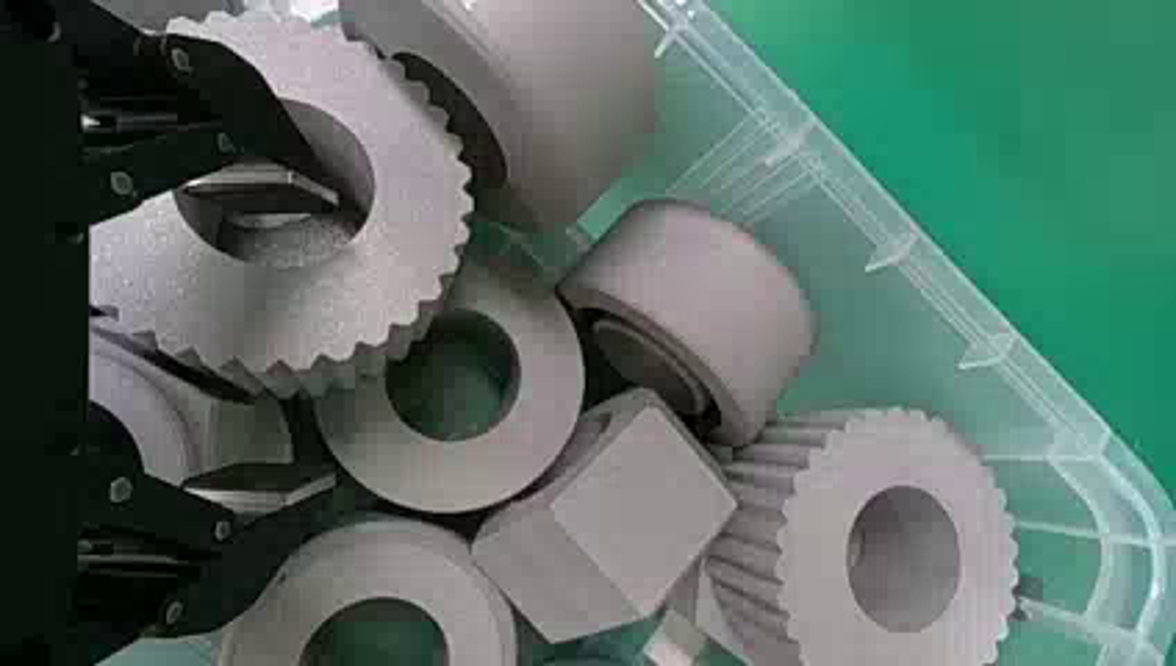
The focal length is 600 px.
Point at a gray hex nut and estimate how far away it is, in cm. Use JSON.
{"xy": [586, 550], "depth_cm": 18.8}
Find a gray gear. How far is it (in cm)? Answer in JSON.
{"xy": [287, 306], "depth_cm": 15.3}
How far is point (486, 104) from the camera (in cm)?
16.8
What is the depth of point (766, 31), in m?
0.380
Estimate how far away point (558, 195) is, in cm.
18.7
